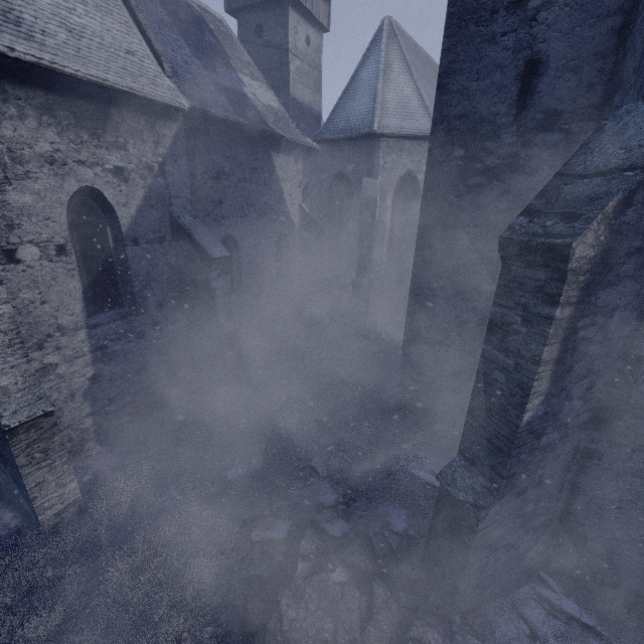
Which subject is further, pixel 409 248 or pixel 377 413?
pixel 409 248

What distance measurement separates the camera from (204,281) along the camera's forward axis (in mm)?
7832

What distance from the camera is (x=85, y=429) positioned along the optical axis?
688 cm

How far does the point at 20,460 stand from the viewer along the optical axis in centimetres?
478

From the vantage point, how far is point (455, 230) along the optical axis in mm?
6039

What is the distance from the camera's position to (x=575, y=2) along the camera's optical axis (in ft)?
14.9

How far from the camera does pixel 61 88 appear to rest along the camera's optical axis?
18.1 ft

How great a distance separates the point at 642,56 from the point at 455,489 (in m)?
5.08

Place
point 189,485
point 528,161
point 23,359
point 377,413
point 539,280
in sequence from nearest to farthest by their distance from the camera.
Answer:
point 539,280 → point 23,359 → point 528,161 → point 189,485 → point 377,413

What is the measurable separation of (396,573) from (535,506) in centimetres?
203

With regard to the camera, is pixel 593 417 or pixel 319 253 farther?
pixel 319 253

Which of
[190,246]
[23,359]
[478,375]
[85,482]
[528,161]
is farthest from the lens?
[190,246]

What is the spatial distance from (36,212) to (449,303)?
25.1ft

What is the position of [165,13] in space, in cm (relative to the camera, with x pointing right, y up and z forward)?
(-448, 883, 922)

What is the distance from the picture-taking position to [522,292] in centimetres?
301

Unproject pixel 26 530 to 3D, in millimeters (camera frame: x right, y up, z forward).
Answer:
(-4890, -3457, 5332)

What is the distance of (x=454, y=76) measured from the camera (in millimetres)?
5418

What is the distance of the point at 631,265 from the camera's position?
115 inches

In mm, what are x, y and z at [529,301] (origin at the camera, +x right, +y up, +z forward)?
(1906, 189, 2953)

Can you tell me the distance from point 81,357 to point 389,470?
6.65 metres

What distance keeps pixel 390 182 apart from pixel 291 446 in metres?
10.1

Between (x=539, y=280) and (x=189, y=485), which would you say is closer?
(x=539, y=280)

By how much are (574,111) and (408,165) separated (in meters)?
7.82
